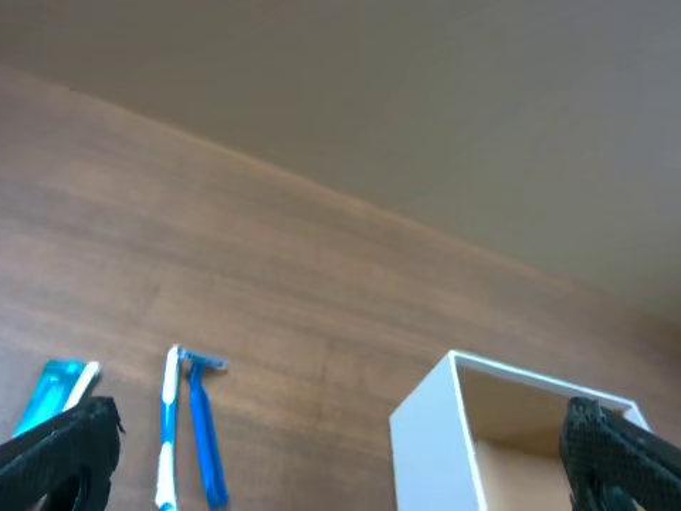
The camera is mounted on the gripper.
Can you measure the spot at <192, 301> to the spot at <24, 166> (metres)? Roughly is fine. Format: JSON
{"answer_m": 0.23}
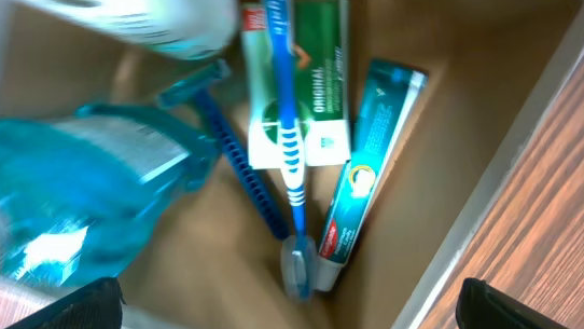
Can you measure the spot at <127, 218> to the spot at <430, 217> (metres)? Roughly is fine. Format: JSON
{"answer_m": 0.12}
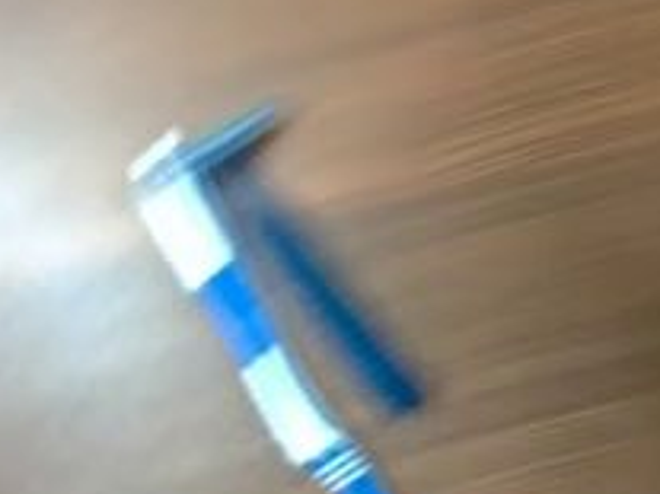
Can you measure the spot at <202, 87> to the spot at <62, 4> (metres)? Roughly is fine. Format: JSON
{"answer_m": 0.06}
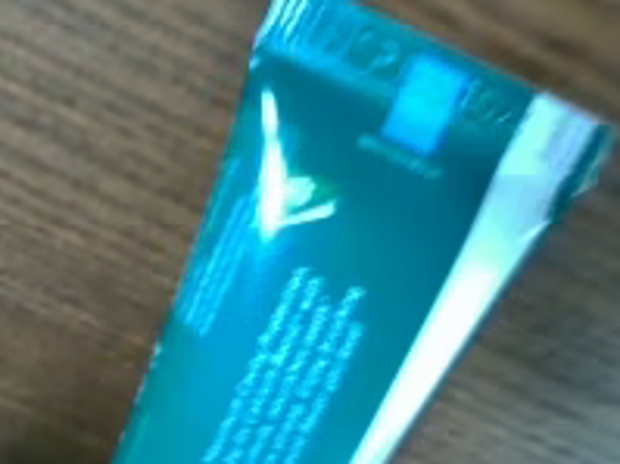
Can you measure the spot at <556, 328> to the spot at <465, 260> (metres)? Roughly is fine. Format: JSON
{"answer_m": 0.02}
